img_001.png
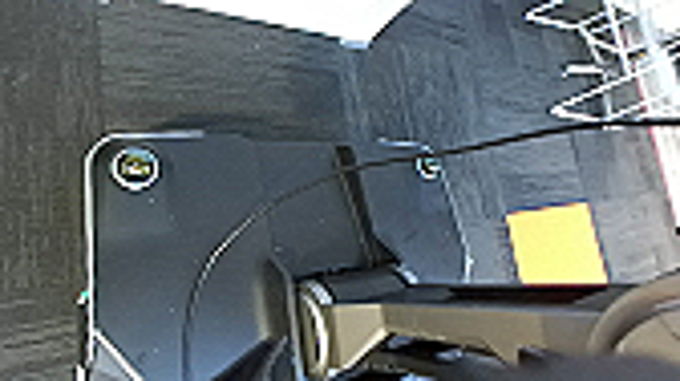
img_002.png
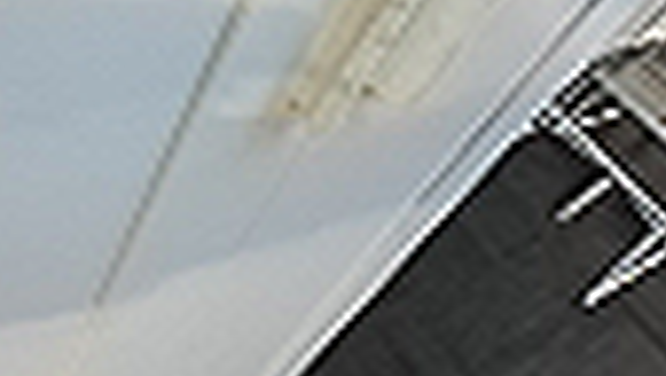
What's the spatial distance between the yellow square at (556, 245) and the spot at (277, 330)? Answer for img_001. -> Approximately 129.5 cm.
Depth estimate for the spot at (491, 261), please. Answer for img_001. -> Approximately 121.2 cm.
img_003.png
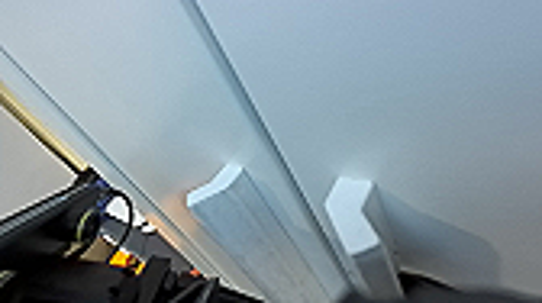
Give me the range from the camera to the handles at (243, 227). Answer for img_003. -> Approximately 15.9 cm.
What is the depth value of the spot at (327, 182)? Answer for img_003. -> Approximately 11.9 cm.
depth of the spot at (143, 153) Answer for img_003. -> Approximately 25.5 cm.
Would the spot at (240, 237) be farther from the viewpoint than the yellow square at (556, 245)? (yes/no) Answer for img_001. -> No.
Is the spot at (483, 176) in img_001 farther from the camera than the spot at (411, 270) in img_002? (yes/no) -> No.
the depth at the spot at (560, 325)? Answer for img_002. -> Approximately 176.4 cm.
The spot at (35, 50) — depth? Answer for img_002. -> Approximately 24.9 cm.
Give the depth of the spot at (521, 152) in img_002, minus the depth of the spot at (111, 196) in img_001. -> 176.6 cm.
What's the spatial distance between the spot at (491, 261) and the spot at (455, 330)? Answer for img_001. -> Approximately 100.4 cm.
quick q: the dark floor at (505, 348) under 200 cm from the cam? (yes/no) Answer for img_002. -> Yes.
